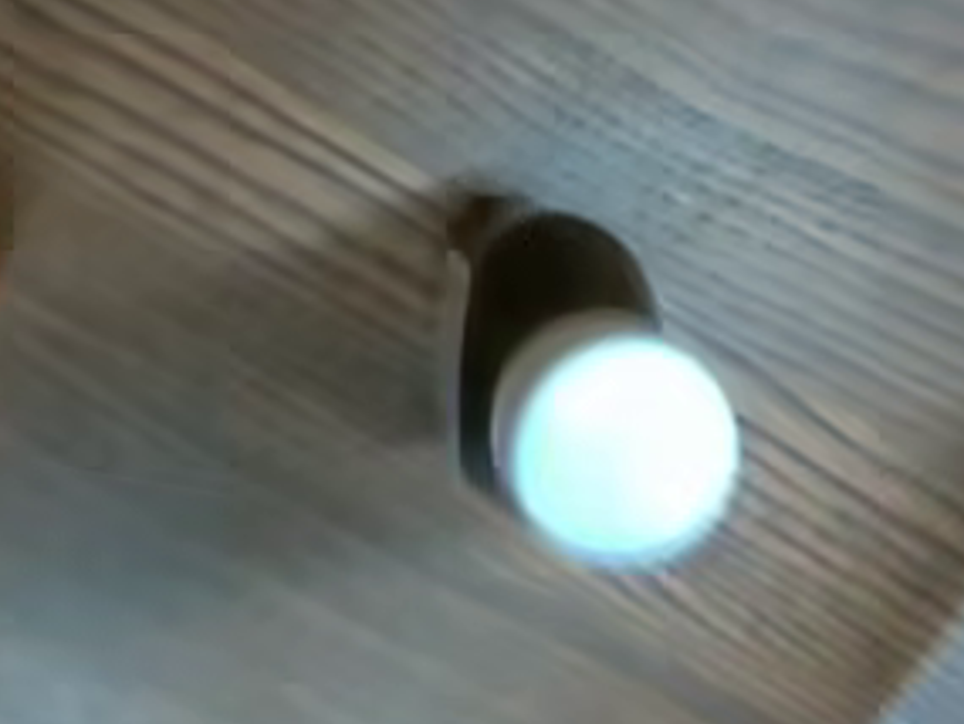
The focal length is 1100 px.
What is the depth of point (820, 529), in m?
0.26
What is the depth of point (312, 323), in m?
0.24
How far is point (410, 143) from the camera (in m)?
0.23
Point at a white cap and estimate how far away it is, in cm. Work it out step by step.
Location: (617, 427)
Opposite edges: (523, 349), (705, 531)
Apparent size = √((705 - 523)² + (531 - 349)²) = 257 px
Physical size ≈ 3.2 cm
Depth = focal length · physical size / apparent size = 1100 · 3.2 / 257 = 13.7 cm
